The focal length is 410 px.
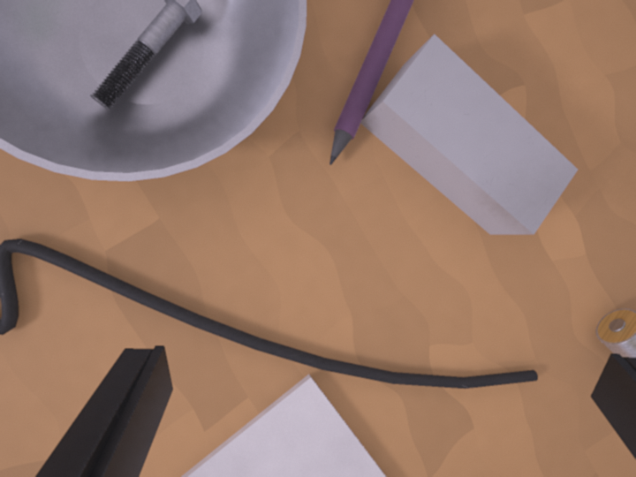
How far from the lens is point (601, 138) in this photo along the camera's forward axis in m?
0.255

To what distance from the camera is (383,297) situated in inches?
8.98

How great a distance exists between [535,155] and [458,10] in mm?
98

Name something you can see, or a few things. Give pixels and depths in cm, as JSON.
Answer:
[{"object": "bolt", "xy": [146, 49], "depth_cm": 18.7}, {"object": "marker", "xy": [369, 75], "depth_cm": 21.3}, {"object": "block", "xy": [469, 142], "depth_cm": 19.8}, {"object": "bowl", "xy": [160, 102], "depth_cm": 20.0}]

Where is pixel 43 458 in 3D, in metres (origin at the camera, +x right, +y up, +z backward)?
(-0.130, -0.104, -0.195)

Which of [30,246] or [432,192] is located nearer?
[30,246]

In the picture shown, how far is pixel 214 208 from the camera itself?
0.210 metres

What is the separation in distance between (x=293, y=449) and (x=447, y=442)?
90mm

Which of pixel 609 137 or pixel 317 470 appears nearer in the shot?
pixel 317 470

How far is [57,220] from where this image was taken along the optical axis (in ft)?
0.641

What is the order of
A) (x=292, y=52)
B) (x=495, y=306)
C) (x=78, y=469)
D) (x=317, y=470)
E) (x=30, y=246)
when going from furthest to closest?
(x=495, y=306) > (x=317, y=470) > (x=30, y=246) > (x=292, y=52) > (x=78, y=469)

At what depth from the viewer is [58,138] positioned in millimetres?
172

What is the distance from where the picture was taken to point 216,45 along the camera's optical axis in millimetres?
204

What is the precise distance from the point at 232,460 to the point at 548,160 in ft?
0.717

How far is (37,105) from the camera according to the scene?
0.176 meters

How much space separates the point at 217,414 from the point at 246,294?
2.47 inches

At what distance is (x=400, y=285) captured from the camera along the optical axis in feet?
0.755

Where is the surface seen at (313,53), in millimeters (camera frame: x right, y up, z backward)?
(-3, 98, -219)
